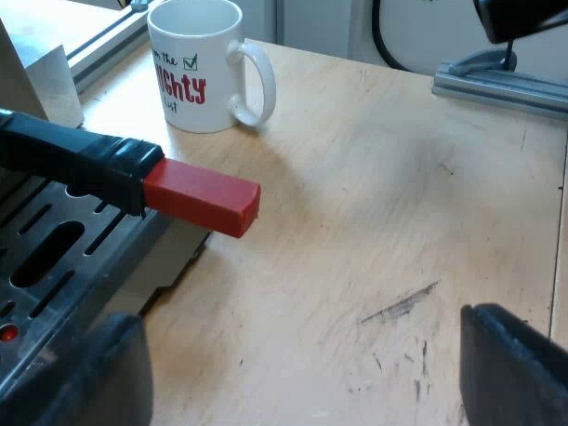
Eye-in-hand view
(1) Estimate how far the surface at (538, 110) lies from the surface at (72, 246) in the physical scene. I need it in cm.
Solution: 44.9
(2) Need the closer of the surface at (65, 286) and the surface at (198, 178) to the camera.
Solution: surface at (198, 178)
(3) How much distance separates the camera from the surface at (298, 345) in cm?
Solution: 35.8
